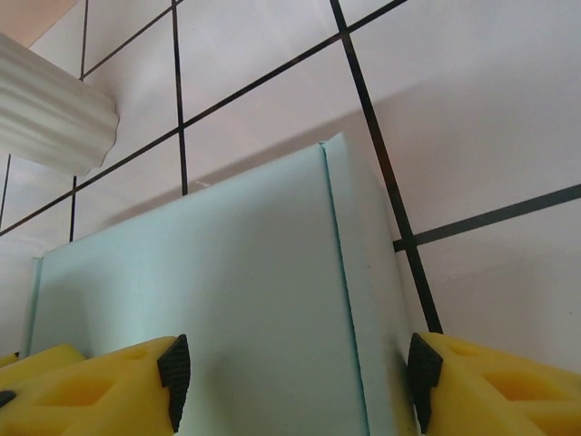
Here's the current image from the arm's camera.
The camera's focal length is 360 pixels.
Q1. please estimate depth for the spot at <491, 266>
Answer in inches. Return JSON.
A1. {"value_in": 4.3}

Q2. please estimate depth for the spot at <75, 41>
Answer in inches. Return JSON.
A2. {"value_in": 11.8}

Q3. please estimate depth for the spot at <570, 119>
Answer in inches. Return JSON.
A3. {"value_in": 4.2}

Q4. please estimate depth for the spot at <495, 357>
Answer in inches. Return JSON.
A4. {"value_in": 3.0}

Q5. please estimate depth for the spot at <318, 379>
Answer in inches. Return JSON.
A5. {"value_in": 3.2}

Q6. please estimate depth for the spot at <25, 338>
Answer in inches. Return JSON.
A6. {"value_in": 5.8}

